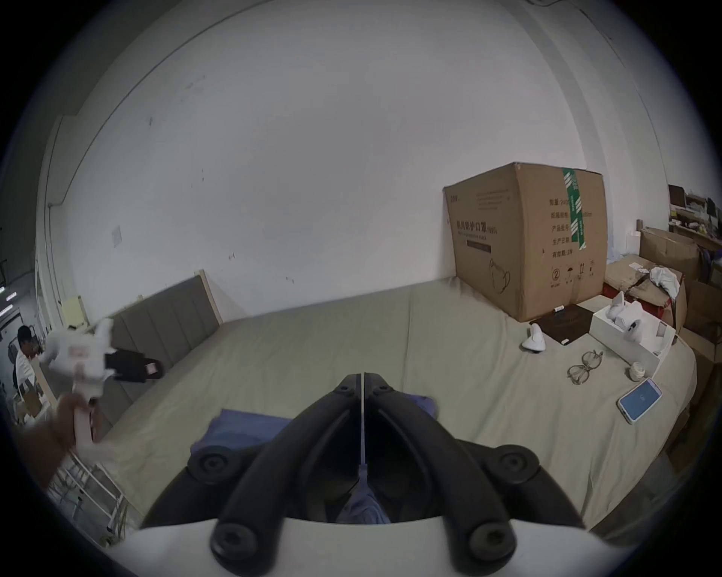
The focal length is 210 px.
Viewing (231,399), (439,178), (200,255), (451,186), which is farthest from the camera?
(200,255)

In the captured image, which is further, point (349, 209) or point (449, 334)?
point (349, 209)

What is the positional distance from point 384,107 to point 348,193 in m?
0.543

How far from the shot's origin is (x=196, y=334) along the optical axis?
966mm

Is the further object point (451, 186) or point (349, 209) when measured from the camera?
point (349, 209)

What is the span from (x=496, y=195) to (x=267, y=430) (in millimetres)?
920

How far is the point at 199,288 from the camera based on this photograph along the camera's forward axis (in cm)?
107.0

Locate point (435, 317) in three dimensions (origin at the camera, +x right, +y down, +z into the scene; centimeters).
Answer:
(27.1, 10.3, 74.0)

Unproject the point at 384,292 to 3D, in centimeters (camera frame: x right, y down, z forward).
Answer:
(12.2, 1.9, 112.2)

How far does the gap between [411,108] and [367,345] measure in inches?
47.53

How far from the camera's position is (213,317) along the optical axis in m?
1.146

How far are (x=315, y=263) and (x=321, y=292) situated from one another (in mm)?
163

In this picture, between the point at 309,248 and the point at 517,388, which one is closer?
the point at 517,388

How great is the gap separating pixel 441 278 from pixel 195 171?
165.8 cm

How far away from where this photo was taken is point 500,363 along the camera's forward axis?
1.419ft

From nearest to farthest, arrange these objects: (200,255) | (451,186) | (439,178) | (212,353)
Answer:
(212,353), (451,186), (439,178), (200,255)

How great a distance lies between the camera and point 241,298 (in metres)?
1.198

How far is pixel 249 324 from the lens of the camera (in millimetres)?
1074

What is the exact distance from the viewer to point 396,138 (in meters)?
0.932

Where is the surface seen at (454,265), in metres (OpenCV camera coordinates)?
(0.530, -0.133, 1.134)

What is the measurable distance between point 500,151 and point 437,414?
4.518 feet

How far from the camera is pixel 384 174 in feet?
3.263

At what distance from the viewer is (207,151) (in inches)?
36.07
